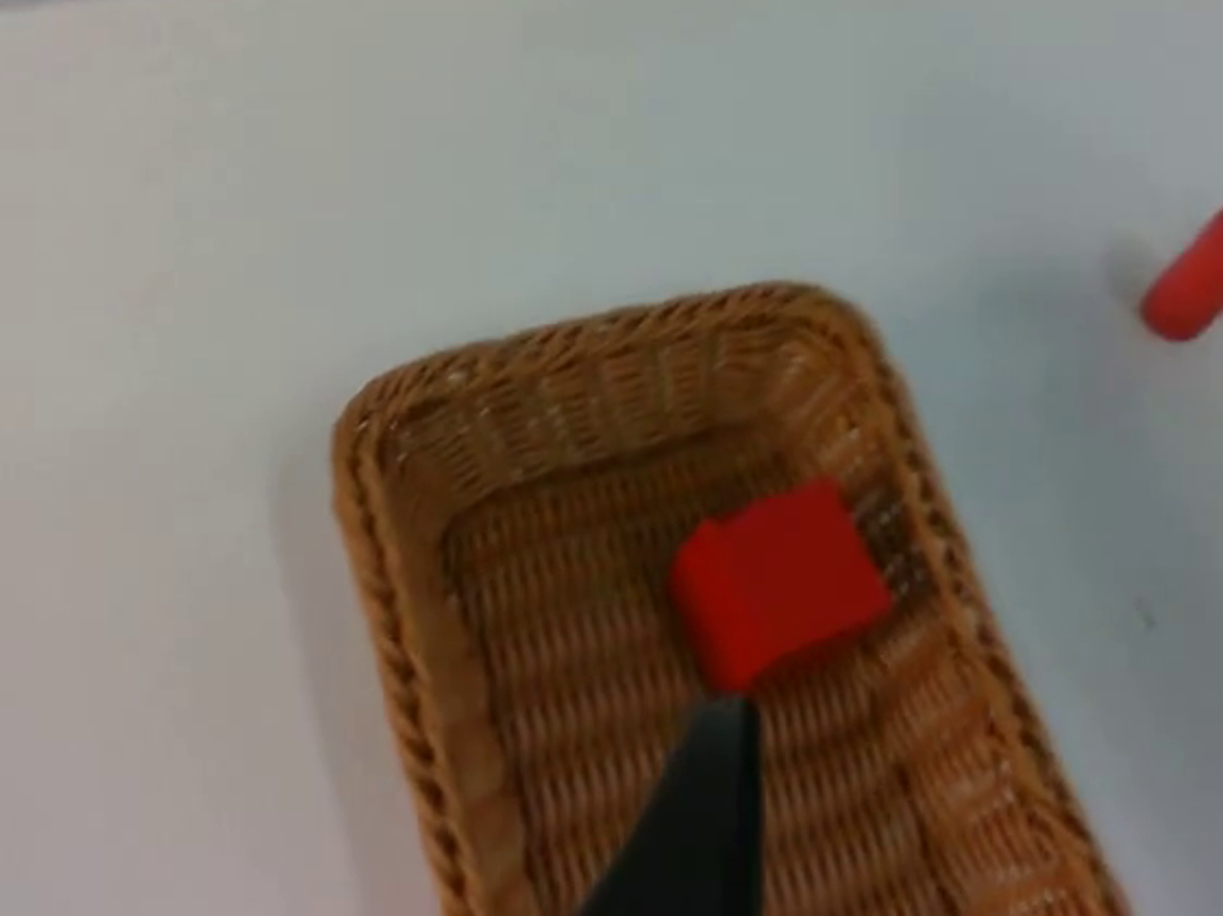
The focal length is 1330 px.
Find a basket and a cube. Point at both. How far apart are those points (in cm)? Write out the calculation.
Basket: pixel (590, 338), depth ≈ 44.9 cm
Cube: pixel (777, 577), depth ≈ 41.7 cm
Gap across the image ≈ 9.8 cm
Depth gap = 44.9 - 41.7 = 3.2 cm
Straight-line distance = √(gap across the image² + depth gap²) = √(9.8² + 3.2²) = 10.3 cm
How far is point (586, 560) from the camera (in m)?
0.47
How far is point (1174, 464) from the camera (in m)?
0.54
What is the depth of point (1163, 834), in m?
0.47
